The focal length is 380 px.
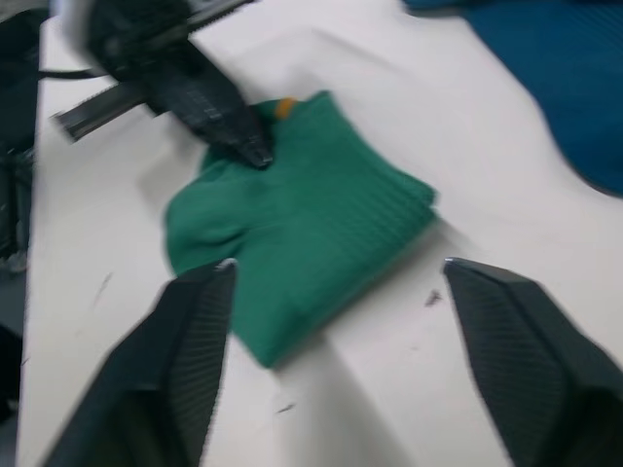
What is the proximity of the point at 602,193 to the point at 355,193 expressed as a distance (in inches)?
4.22

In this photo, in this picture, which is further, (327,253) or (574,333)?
(327,253)

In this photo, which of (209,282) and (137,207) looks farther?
(137,207)

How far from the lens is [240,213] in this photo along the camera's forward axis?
0.559ft

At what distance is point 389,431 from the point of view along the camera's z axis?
0.431 feet

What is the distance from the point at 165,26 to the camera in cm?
17.5

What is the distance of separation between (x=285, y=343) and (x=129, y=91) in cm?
15.3

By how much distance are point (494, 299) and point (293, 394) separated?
0.097m

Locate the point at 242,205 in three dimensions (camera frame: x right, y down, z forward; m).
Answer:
(-0.031, -0.011, 0.172)

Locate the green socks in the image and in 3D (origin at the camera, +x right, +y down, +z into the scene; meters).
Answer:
[302, 233], at (-0.004, 0.001, 0.158)

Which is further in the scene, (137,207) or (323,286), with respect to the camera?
(137,207)

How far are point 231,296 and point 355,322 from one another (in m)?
0.078

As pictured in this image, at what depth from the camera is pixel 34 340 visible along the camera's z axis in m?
0.189

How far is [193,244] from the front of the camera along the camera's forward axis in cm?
17.0

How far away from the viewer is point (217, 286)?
8.3 centimetres

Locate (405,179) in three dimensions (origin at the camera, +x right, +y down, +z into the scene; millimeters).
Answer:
(37, -21, 152)

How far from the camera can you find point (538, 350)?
0.210 ft

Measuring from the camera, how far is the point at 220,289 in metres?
0.086
